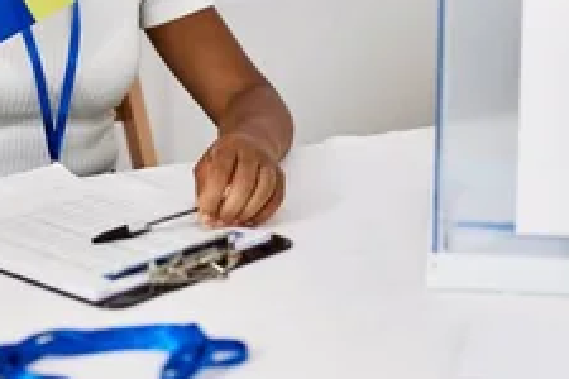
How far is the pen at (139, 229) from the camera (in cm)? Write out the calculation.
Opposite edges: (91, 240), (195, 213)
Real size parallel to the image plane ~ 8.3 cm
Size in pixels = sqrt((195 - 91)**2 + (240 - 213)**2) = 107 px
Focal length ~ 1560 px
Distance = focal length * real size / size in pixels = 1560 * 8.3 / 107 = 121.0 cm
